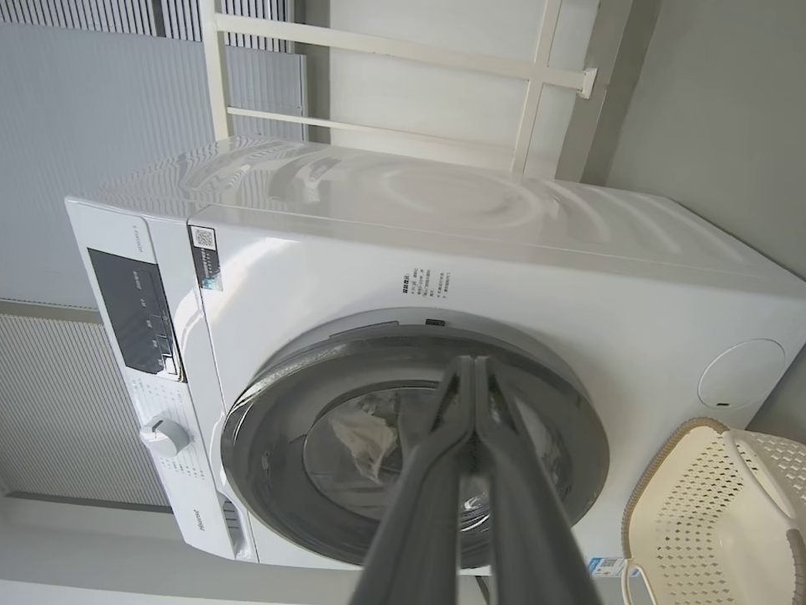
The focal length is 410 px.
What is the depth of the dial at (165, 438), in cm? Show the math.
Real span ≈ 5.5 cm
Edge pixels: (152, 417), (175, 454)
Span in pixels = √((175 - 152)² + (454 - 417)²) = 44 px
Distance = focal length · real span / span in pixels = 410 · 5.5 / 44 = 51.2 cm
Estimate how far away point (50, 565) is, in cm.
161.1
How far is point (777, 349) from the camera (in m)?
0.45
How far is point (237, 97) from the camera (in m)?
1.05
